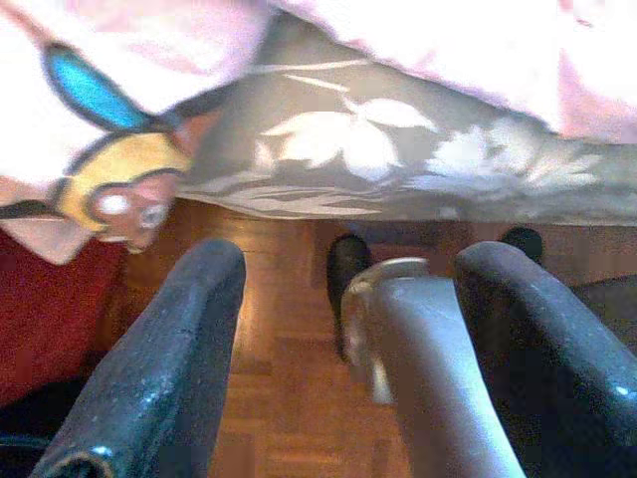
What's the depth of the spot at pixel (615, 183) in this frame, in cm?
24.7
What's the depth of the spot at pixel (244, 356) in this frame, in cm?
65.9
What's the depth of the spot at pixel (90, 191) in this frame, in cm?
17.0
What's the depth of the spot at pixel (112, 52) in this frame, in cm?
14.9
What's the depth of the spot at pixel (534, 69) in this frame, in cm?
18.9
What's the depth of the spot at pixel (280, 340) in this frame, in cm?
65.1
